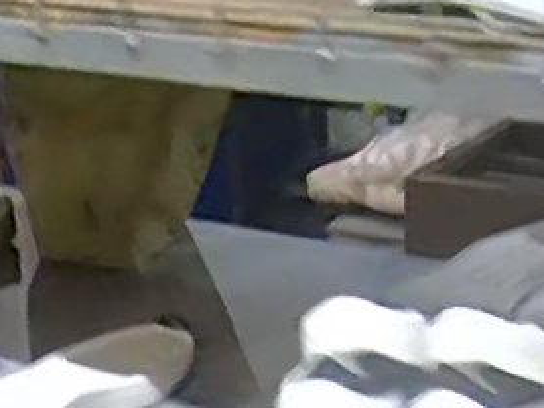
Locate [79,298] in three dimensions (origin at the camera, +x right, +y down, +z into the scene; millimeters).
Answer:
(-238, 120, 1450)

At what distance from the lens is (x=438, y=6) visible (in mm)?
595

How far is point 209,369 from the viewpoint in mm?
1432

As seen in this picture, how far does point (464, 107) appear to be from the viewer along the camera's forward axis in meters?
0.595

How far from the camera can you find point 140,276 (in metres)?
1.410

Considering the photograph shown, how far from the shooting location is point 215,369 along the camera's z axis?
144.4 centimetres

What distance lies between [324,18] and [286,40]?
0.031m

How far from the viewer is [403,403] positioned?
72.2cm

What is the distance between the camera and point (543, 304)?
4.084 ft

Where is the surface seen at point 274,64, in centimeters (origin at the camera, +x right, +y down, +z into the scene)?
(0.3, -8.1, 65.7)

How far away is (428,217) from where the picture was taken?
216.3 centimetres

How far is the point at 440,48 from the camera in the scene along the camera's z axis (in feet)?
1.949

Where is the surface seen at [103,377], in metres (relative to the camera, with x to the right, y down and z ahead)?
(-0.150, 0.158, 1.038)
